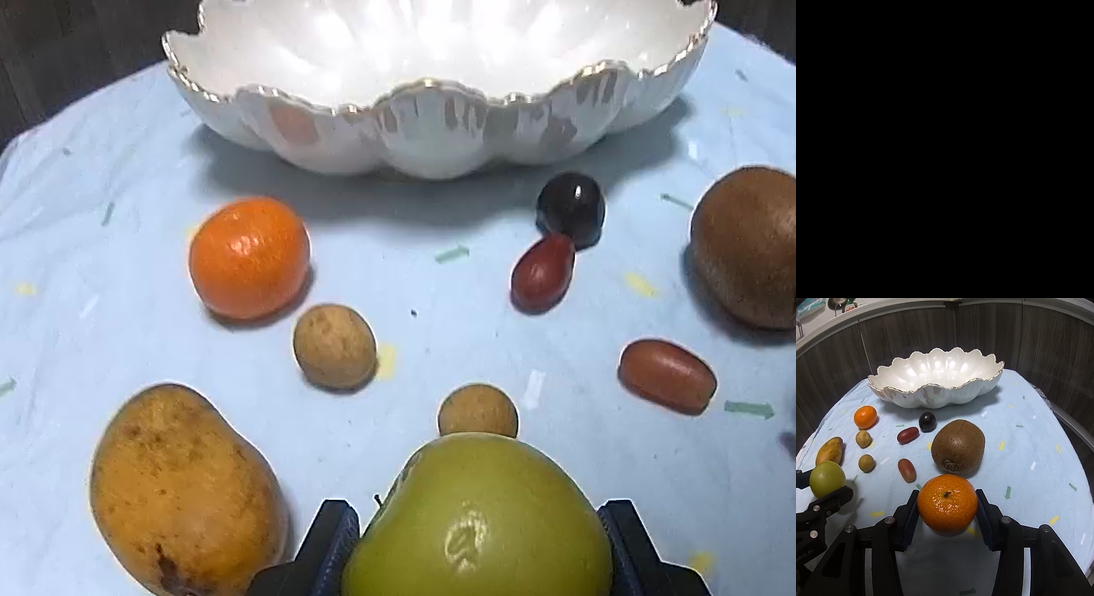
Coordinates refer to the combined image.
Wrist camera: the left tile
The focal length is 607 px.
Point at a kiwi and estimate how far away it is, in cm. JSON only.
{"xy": [774, 260], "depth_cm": 17.2}
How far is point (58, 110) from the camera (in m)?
0.44
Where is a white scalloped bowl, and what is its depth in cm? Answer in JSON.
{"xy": [444, 136], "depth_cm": 20.6}
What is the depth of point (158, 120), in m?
0.33
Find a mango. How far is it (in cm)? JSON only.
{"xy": [184, 494], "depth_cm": 12.6}
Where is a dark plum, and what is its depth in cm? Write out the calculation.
Pixel: (569, 206)
Edge pixels: (541, 192), (603, 223)
Span in the image = √((603 - 541)² + (223 - 192)²) = 69 px
Physical span ≈ 2.7 cm
Depth = focal length × physical span / span in the image = 607 × 2.7 / 69 = 23.8 cm
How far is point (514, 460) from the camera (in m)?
0.10
